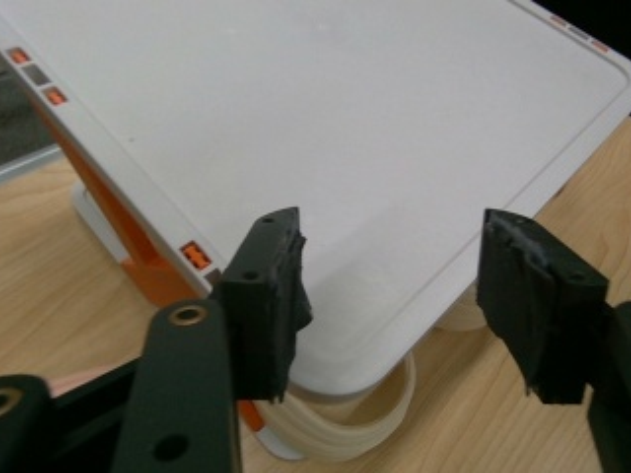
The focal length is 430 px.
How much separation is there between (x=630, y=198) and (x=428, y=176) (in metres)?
0.368

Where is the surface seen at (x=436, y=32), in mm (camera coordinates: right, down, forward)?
(61, -103, 211)

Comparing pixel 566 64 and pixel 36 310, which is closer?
pixel 566 64

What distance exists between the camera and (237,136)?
0.157 meters

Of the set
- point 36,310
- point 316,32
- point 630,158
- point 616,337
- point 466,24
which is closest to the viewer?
point 616,337

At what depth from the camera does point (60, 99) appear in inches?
6.13

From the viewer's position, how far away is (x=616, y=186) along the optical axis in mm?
409

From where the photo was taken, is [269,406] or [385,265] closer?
[385,265]

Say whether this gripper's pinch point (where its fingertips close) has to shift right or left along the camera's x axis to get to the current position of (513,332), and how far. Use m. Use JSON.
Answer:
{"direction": "right", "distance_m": 0.021}

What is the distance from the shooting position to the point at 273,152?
0.507 feet

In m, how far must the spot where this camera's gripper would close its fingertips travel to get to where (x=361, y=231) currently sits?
0.030

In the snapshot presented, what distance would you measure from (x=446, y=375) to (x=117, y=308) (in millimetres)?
227

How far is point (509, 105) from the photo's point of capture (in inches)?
7.27

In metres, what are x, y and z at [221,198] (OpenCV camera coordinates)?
(-0.030, -0.012, 0.141)

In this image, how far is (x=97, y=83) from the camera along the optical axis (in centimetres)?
16.4

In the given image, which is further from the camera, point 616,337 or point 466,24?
point 466,24

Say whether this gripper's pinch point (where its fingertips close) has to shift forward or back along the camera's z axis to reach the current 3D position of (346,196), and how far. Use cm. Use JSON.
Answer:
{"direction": "forward", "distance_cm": 3.7}

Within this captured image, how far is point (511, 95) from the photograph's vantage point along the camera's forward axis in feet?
0.620

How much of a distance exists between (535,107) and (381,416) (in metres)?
0.164

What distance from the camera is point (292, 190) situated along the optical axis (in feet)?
0.480

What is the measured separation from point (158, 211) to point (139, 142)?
31mm

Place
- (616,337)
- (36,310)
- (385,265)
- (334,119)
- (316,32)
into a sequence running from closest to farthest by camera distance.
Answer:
(616,337) < (385,265) < (334,119) < (316,32) < (36,310)

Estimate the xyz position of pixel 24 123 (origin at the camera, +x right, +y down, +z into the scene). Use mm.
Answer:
(-793, -311, 1232)

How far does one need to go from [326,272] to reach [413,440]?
0.188m

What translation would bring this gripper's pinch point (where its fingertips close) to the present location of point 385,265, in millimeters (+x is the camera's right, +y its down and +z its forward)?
(3, 7, 23)

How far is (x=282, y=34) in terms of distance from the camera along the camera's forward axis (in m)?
0.195

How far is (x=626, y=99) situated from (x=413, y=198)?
0.135m
